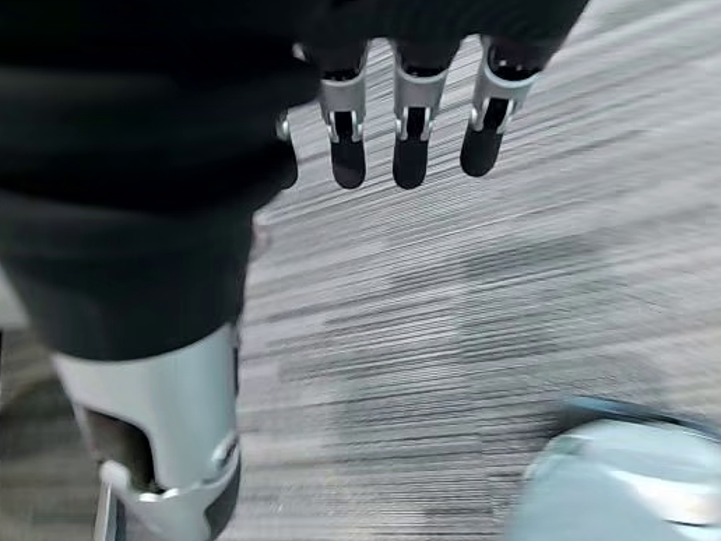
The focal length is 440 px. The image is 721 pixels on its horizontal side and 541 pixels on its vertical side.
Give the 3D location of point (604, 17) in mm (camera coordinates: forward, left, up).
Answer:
(602, -318, 333)

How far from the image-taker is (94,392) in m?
0.066

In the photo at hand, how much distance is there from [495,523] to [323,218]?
480mm

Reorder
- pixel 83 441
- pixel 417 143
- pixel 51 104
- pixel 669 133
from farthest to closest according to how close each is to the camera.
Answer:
pixel 83 441, pixel 669 133, pixel 417 143, pixel 51 104

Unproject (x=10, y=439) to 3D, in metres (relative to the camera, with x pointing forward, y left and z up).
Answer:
(0.910, 0.766, -0.370)

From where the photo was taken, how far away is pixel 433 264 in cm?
63.3

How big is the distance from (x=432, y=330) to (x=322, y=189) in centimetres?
29.2

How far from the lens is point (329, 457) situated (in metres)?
0.649

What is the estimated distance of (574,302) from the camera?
557 mm

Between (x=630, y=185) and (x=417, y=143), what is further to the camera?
(x=630, y=185)

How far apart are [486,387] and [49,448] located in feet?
2.862

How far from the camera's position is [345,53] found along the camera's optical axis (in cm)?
10.1

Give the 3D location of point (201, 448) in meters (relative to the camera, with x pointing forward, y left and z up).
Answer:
(0.108, 0.040, -0.044)

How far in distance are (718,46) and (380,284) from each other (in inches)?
19.60

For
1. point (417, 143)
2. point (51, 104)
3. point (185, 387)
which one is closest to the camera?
point (51, 104)

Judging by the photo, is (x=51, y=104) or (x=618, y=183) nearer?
(x=51, y=104)

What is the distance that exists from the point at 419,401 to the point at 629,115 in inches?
17.69

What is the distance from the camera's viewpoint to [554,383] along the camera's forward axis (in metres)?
0.551

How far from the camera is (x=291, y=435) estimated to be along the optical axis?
678 mm

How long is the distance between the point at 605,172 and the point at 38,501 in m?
1.152

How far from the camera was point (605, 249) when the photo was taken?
21.77 inches

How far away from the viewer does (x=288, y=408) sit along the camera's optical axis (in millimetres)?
686
